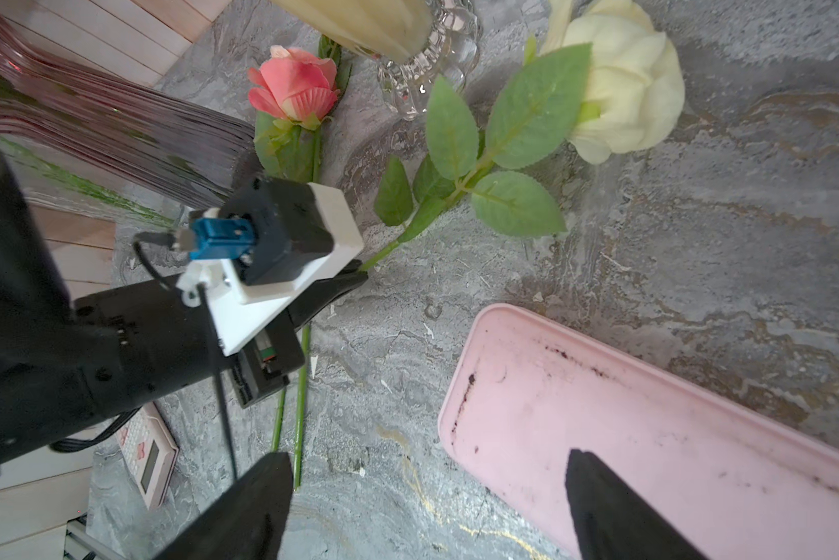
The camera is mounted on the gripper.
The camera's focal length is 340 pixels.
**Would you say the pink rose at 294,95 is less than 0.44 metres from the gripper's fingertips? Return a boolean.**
True

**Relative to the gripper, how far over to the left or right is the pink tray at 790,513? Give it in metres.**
Right: 0.130 metres

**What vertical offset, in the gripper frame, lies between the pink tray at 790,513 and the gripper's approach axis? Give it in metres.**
Down: 0.040 metres

